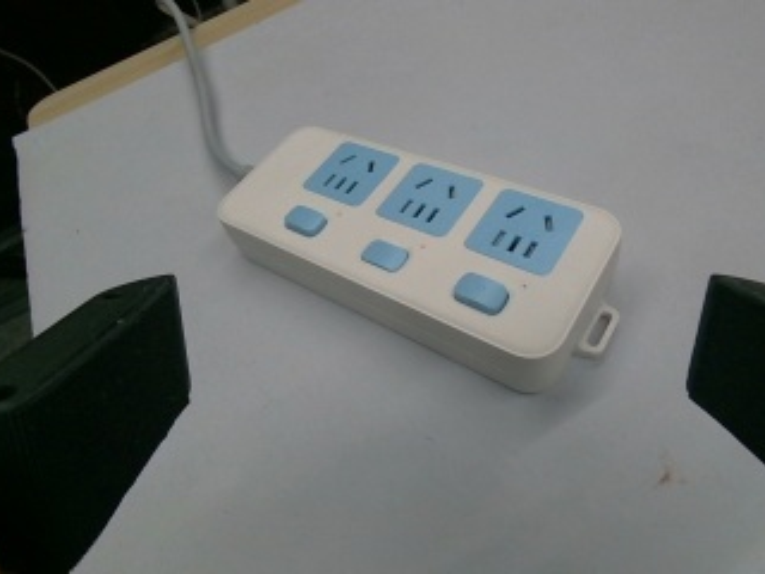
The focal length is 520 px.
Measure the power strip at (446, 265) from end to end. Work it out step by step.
Actual size ≈ 17.3 cm
Edge pixels: (223, 199), (606, 313)
Size in the image = √((606 − 223)² + (313 − 199)²) = 400 px
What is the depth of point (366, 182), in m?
0.227
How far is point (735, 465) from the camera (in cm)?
16.1
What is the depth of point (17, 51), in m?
1.451
